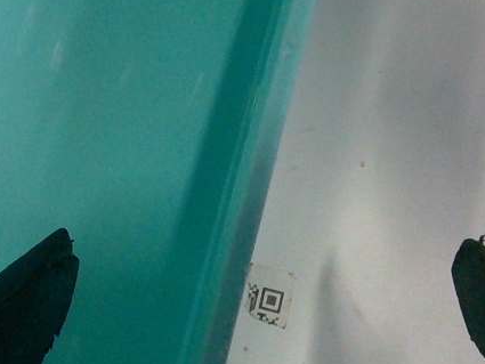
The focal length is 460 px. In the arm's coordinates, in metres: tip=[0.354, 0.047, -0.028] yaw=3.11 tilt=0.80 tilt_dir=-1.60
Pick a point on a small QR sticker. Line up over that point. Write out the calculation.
Small QR sticker: pixel (268, 296)
Where the gripper would land: (249, 256)
Gap right in the picture ≈ 0.007 m
Gap up in the picture ≈ -0.014 m
Picture right, in the arm's axes = (cos(yaw), sin(yaw)) = (cos(3.11), sin(3.11)) = (-1.000, 0.032)
Picture up, in the arm's axes = (-sin(yaw), cos(yaw)) = (-0.032, -1.000)
Move = gap right × picture right + gap up × picture up = 0.007 × (-1.000, 0.032) + (-0.014) × (-0.032, -1.000) = (-0.007, 0.014) m
Goal = tip + move = (0.354, 0.047) + (-0.007, 0.014) = (0.347, 0.061) m
Distance to move = √((-0.007)² + 0.014²) = 0.016 m
Already lined up (within 0.02 m)? 0.016 < 0.02, so yes
